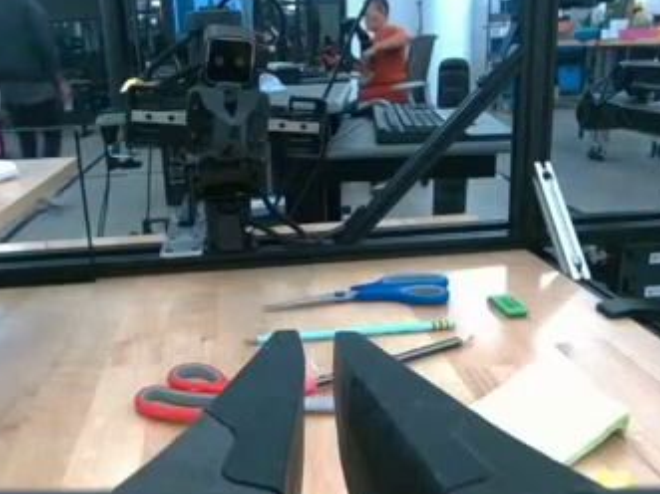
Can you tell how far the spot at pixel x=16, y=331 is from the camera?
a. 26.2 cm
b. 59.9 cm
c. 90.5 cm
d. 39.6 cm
b
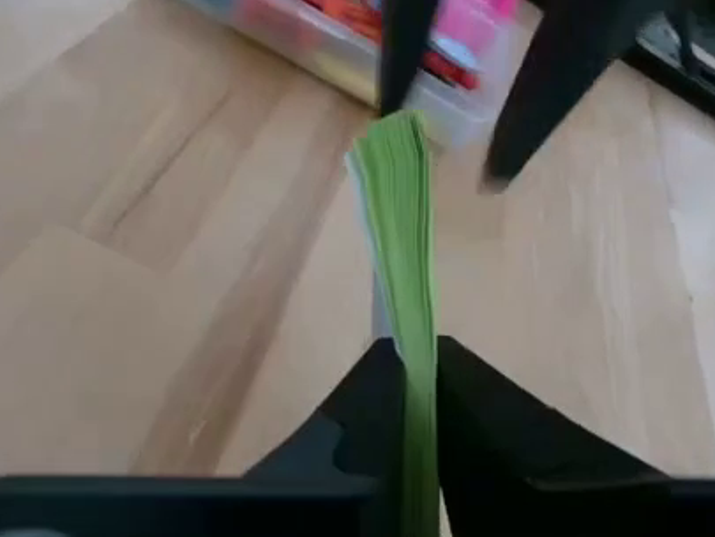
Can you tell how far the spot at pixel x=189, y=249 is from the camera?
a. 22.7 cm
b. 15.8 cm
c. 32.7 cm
a
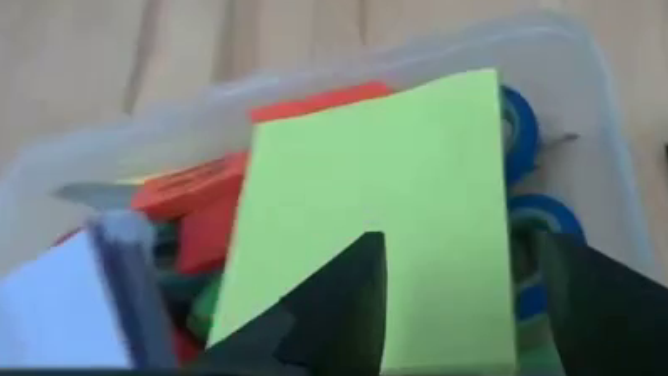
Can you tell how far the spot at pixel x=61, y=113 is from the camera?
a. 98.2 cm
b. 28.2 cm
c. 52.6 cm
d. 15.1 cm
b
